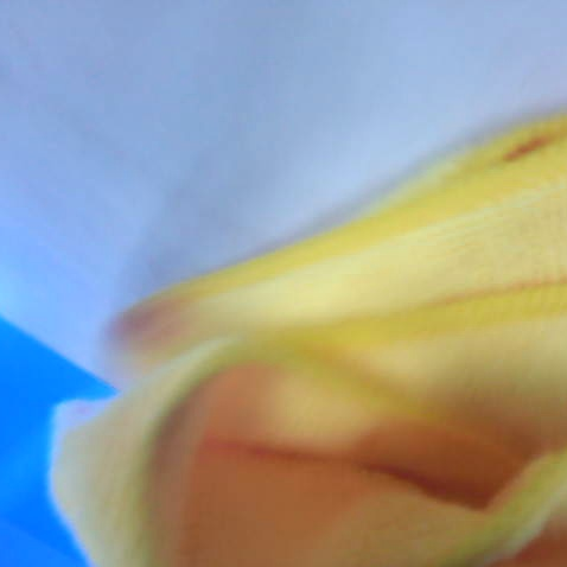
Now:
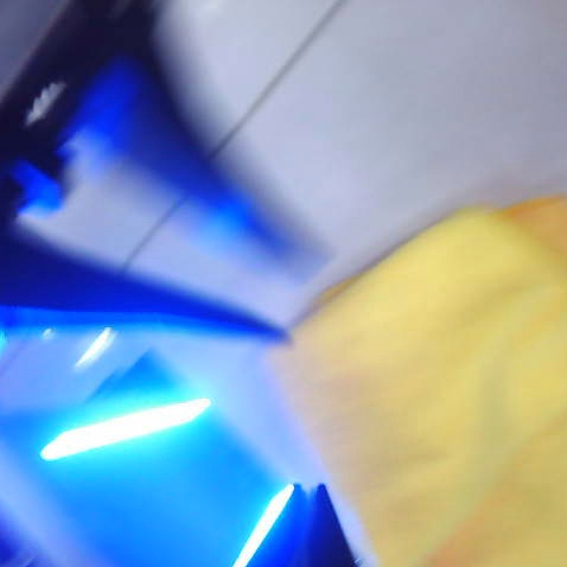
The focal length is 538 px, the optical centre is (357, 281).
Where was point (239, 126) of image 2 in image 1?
out of view
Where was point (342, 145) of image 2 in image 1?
out of view
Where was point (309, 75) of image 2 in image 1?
out of view
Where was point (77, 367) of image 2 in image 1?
out of view
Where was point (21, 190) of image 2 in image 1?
moved
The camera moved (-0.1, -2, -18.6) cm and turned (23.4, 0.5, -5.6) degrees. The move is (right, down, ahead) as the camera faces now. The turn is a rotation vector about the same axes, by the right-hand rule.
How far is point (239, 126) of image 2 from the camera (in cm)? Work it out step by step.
In image 1: out of view, so can't triangulate
Estimated depth ~ 30.3 cm
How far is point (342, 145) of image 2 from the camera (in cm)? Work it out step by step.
In image 1: out of view, so can't triangulate
Estimated depth ~ 29.3 cm
